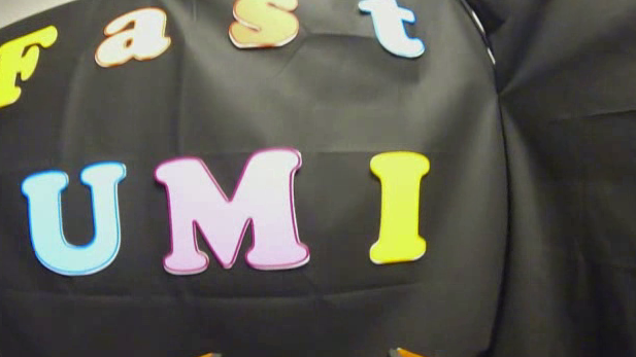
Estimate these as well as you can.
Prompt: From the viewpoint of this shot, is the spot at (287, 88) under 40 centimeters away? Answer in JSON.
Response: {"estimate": false}

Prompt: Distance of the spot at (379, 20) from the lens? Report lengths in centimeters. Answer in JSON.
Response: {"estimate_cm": 81.4}

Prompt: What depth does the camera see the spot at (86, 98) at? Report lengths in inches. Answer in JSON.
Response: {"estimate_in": 27.0}

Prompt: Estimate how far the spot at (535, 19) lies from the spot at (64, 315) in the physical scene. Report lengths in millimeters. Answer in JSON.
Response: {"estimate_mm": 1436}

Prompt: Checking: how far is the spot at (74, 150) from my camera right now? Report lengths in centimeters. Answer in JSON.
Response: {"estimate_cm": 65.3}

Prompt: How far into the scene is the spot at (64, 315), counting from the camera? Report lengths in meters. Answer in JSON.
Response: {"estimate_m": 0.562}

